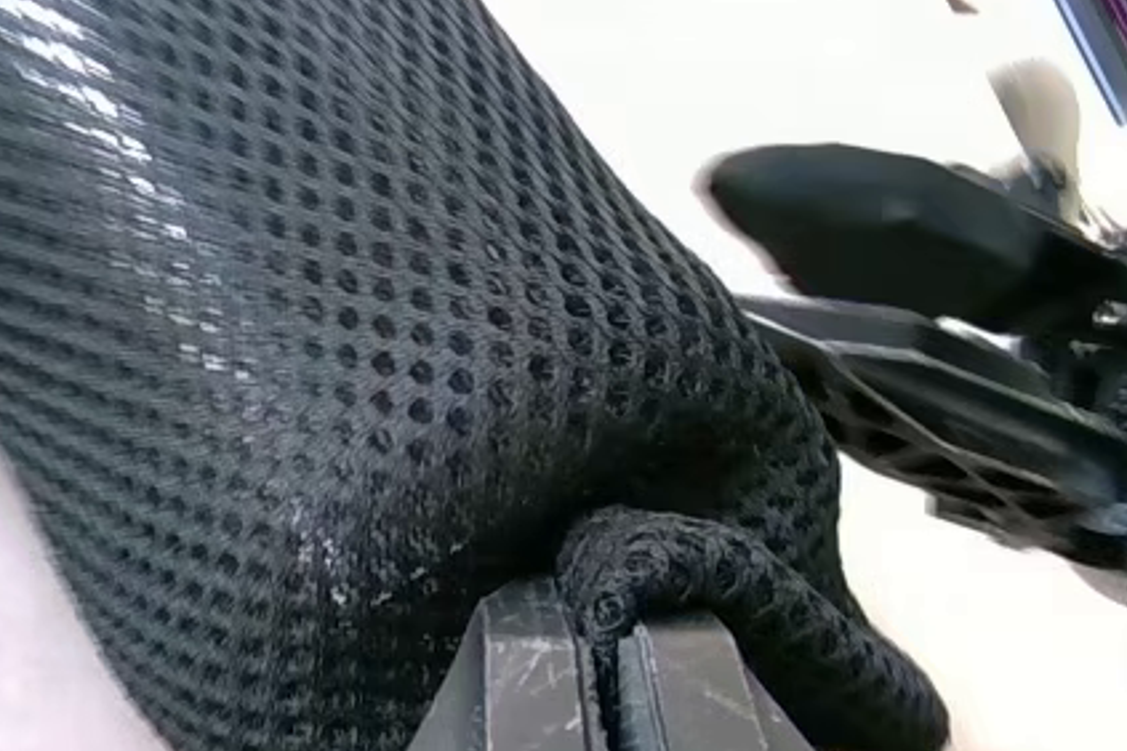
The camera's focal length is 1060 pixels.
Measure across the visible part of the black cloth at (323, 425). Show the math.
True size ≈ 8.0 cm
Endpoints: (72, 595), (642, 211)
Size in pixels = √((642 - 72)² + (595 - 211)²) = 687 px
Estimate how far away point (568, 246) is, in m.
0.113
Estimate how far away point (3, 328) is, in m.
0.130
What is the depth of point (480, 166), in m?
0.118
